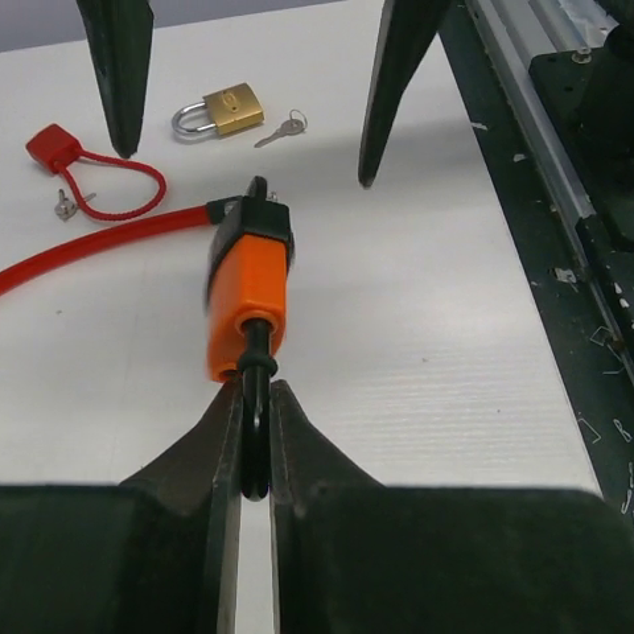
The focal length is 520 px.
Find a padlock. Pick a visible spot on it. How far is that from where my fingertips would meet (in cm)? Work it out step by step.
Where the fingertips would meet: pixel (255, 388), depth ≈ 14.9 cm
Padlock: pixel (231, 108), depth ≈ 41.1 cm
Forward = object depth - fingertip depth = 41.1 - 14.9 = 26.2 cm
Right of the fingertips ≈ -2.6 cm
Down from the fingertips ≈ -19.1 cm
Straight-line distance = √(forward² + right² + down²) = √(26.2² + (-2.6)² + (-19.1)²) = 32.5 cm
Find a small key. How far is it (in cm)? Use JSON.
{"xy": [293, 126], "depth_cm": 40.9}
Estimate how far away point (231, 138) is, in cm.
41.4
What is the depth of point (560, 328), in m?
0.30
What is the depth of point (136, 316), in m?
0.33
